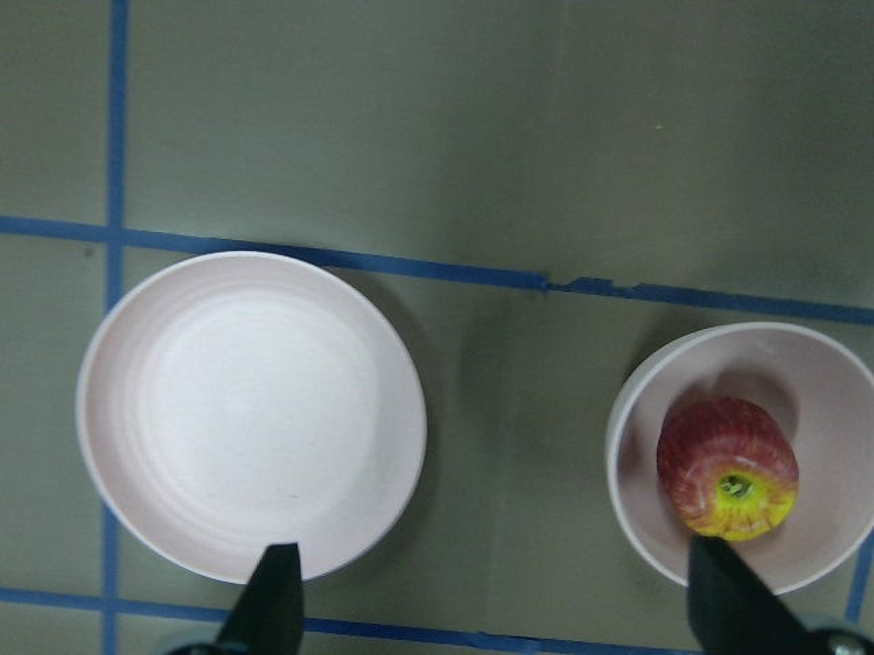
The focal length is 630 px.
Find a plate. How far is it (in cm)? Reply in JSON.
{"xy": [250, 403], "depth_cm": 38.7}
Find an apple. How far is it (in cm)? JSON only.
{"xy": [727, 464], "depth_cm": 34.4}
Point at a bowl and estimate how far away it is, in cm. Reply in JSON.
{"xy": [790, 369], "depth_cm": 38.0}
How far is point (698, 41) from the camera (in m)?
0.358
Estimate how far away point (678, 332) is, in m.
0.387
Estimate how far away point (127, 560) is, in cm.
40.8
